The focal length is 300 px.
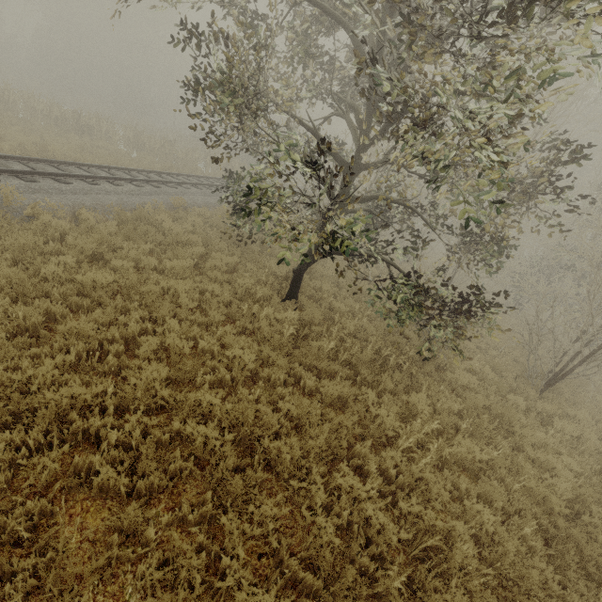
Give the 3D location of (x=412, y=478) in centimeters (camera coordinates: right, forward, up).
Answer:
(196, 529, -312)

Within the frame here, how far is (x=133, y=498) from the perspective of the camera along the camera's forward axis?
3578 millimetres

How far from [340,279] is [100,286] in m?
8.33

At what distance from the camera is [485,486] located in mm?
5277

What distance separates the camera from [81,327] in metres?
5.05

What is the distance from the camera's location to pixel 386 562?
12.6 ft

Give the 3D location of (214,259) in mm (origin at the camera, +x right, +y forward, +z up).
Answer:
(-2759, 9648, 1342)

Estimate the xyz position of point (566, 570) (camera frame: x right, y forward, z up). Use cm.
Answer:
(397, 449, -402)

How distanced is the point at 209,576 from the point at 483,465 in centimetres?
541

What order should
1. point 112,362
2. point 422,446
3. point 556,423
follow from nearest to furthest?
point 112,362, point 422,446, point 556,423

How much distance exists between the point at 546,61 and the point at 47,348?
7.29 m

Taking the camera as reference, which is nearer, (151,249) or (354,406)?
(354,406)

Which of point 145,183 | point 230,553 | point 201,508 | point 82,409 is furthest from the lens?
point 145,183

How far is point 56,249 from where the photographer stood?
7.26 metres

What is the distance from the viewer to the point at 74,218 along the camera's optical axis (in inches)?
361

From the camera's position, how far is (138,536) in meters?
3.36

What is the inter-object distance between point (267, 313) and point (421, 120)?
5.20 m

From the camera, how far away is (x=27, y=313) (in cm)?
509

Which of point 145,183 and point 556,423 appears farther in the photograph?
point 145,183

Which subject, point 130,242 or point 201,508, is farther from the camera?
point 130,242

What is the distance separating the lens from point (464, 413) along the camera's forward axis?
7.23m
